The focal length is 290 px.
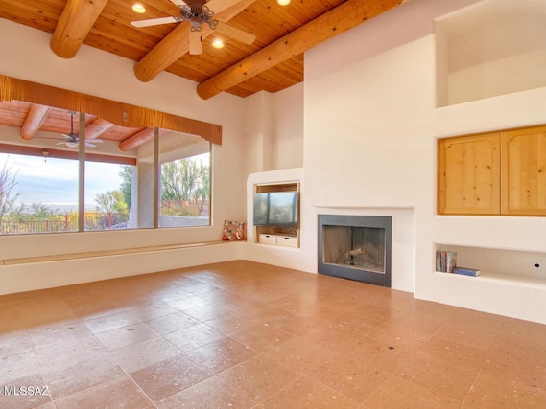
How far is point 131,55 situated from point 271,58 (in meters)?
2.34

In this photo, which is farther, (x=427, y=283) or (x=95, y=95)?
(x=95, y=95)

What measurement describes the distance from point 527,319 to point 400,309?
1158mm

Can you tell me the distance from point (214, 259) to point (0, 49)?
4.38 metres

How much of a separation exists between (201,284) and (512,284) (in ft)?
12.0

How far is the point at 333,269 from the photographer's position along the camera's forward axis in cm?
461

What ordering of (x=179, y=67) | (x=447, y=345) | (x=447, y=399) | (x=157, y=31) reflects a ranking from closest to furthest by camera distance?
(x=447, y=399)
(x=447, y=345)
(x=157, y=31)
(x=179, y=67)

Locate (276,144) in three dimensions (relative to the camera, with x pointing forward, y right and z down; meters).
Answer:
(6.45, 0.09, -1.34)

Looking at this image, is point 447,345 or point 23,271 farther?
point 23,271

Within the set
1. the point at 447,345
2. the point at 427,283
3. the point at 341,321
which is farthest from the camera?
the point at 427,283

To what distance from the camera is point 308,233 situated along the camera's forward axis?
498cm

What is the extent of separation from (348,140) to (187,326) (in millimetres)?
3126

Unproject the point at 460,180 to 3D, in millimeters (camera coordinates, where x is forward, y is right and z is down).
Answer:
(3332, 2143, -275)

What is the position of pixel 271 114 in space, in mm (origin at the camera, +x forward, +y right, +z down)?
(6531, -43, -2027)

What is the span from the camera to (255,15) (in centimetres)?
387

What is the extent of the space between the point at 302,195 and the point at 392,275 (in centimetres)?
193

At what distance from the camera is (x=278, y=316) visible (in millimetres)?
2940

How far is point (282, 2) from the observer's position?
3.47 meters

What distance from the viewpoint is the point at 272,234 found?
5902 millimetres

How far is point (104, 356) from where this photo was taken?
215cm

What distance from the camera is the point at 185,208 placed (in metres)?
5.95

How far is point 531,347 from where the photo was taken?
232cm

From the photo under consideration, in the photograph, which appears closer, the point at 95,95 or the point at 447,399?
the point at 447,399
